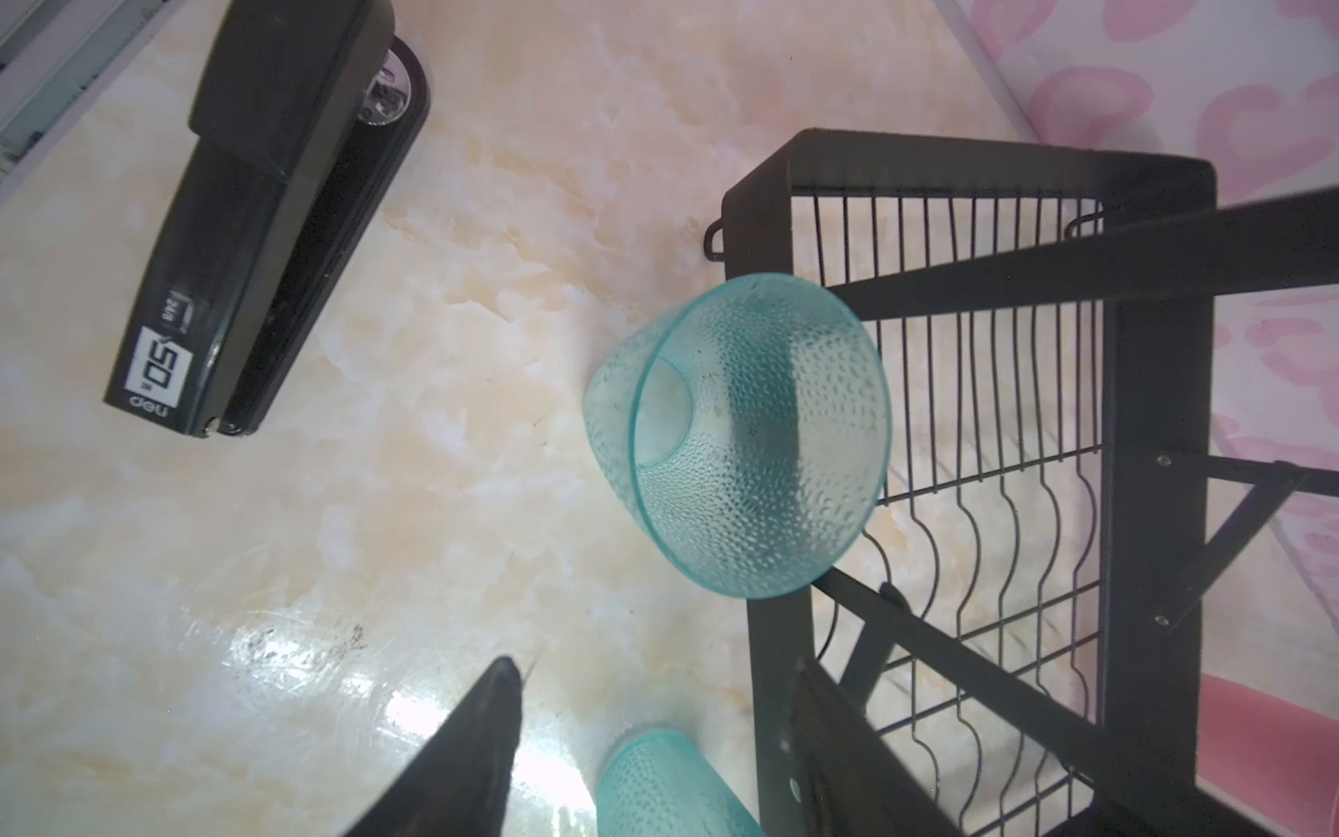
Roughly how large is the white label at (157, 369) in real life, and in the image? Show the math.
Real size: about 1.9 cm
Edge pixels: (147, 398), (169, 339)
Size in pixels = sqrt((169 - 147)^2 + (398 - 339)^2) = 63 px
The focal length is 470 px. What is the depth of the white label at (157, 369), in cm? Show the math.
Distance = focal length * real size / size in pixels = 470 * 1.9 / 63 = 14.2 cm
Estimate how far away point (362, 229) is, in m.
0.185
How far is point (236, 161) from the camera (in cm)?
13.1
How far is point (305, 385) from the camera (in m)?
0.184
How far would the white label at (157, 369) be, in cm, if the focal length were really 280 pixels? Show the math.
Distance = focal length * real size / size in pixels = 280 * 1.9 / 63 = 8.4 cm
